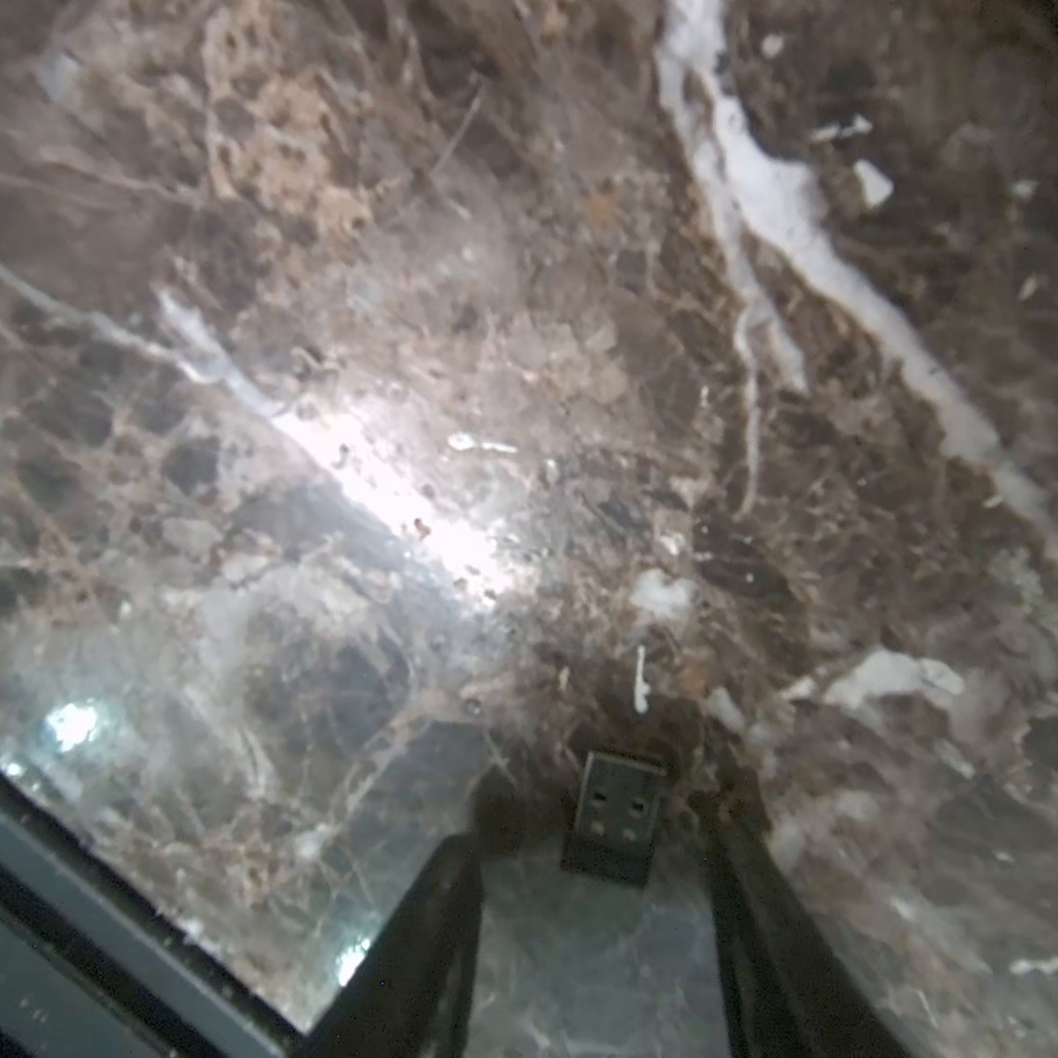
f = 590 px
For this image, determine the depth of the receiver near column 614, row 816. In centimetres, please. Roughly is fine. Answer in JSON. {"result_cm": 9}
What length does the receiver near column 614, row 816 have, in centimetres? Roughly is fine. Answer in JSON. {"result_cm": 2}
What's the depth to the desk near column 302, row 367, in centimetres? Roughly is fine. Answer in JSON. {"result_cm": 9}
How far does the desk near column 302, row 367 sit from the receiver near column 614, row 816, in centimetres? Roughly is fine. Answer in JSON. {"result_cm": 8}
